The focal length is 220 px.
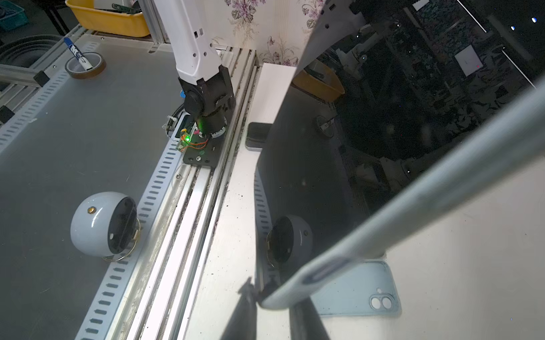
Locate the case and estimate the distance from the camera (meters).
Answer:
(347, 291), 0.363 meters

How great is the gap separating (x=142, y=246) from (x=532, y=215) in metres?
0.74

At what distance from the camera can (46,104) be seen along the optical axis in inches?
21.10

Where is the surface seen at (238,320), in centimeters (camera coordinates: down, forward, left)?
(4.4, 7.1, 1.1)

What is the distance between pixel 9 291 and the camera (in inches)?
13.45

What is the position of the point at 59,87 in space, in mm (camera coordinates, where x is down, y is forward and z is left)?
(-198, 567, 542)

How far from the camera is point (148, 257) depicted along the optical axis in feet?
1.24

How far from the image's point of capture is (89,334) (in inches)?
12.63

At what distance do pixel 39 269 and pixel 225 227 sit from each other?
29.6 cm

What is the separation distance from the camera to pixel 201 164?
0.47 m

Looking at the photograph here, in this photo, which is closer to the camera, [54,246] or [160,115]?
[54,246]

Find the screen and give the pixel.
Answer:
(362,124)

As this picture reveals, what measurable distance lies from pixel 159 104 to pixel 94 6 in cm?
45.0

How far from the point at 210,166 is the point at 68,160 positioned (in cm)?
29.3

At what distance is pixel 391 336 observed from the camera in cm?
33.8

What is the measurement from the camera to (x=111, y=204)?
0.32m

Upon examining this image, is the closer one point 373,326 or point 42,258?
point 373,326

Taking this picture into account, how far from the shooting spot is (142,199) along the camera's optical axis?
1.403 ft

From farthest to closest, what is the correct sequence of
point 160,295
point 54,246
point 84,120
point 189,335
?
point 84,120, point 54,246, point 160,295, point 189,335
